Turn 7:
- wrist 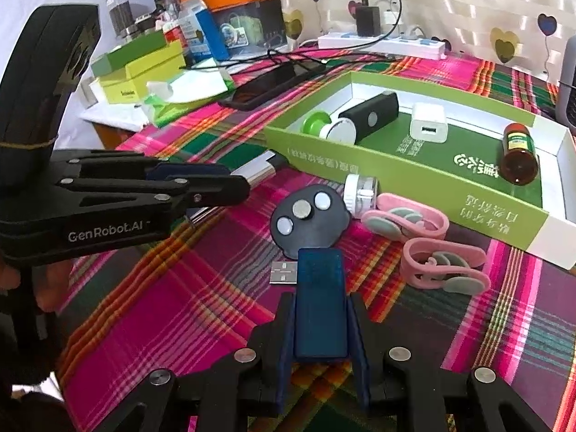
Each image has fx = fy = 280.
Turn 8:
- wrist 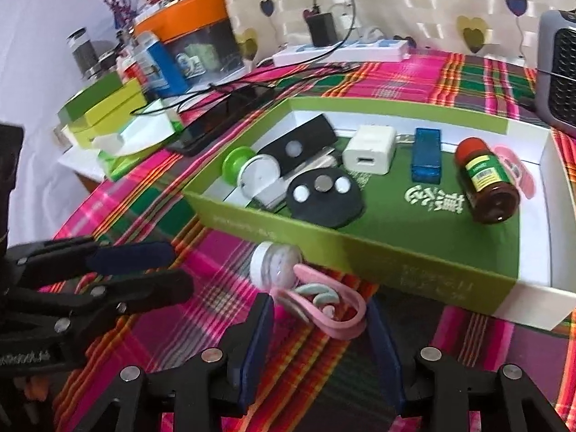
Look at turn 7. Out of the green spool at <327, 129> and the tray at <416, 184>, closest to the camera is the tray.
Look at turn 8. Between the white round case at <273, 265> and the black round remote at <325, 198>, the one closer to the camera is the white round case.
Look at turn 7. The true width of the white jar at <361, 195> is 20 mm.
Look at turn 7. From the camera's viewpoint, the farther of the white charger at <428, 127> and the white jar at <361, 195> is the white charger.
